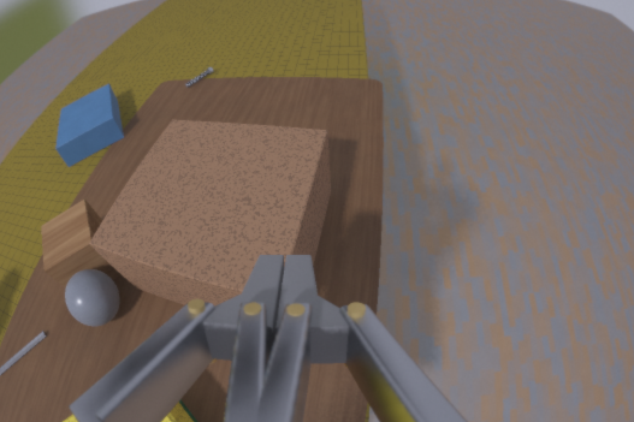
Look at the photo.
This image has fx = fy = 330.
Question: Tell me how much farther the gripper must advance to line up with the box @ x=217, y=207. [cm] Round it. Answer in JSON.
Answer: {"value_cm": 6}

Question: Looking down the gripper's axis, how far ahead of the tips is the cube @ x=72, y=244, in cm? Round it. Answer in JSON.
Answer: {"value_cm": 6}

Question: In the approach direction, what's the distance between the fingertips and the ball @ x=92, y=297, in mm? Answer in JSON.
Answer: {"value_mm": 37}

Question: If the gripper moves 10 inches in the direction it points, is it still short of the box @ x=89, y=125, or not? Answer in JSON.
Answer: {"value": false}

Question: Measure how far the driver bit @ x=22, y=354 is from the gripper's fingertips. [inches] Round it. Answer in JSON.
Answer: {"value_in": 10}

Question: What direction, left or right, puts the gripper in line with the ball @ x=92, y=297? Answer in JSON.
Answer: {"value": "left"}

